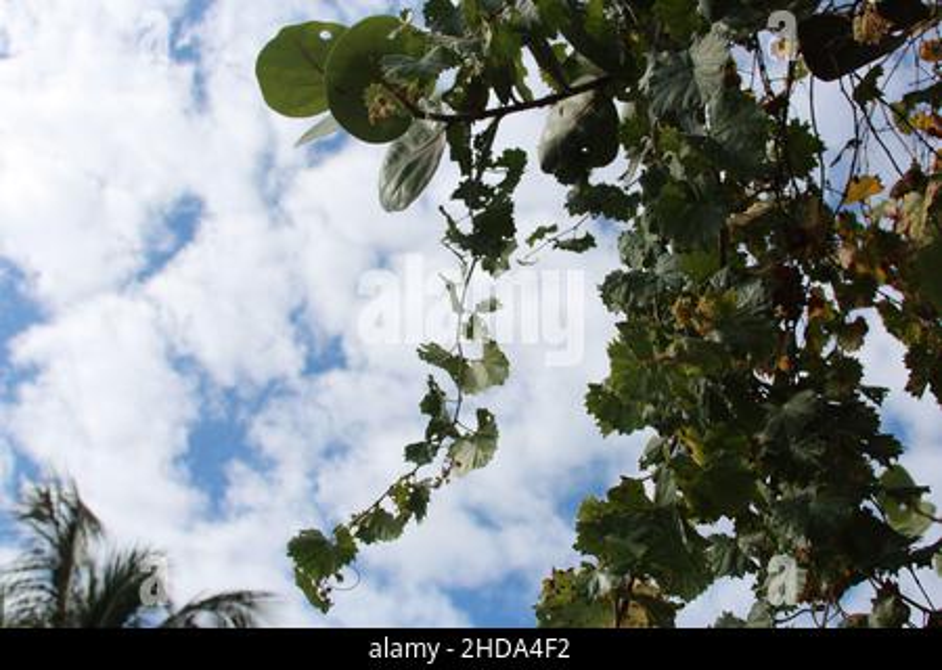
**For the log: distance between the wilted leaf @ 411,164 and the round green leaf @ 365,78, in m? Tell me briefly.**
Somewhere around 0.11 m.

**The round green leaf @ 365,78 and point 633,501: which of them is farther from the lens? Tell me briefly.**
The round green leaf @ 365,78 lies farther out.

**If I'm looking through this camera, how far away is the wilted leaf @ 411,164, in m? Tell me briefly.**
I'd say 1.94 m.

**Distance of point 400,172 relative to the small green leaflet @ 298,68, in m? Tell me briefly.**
~0.19 m

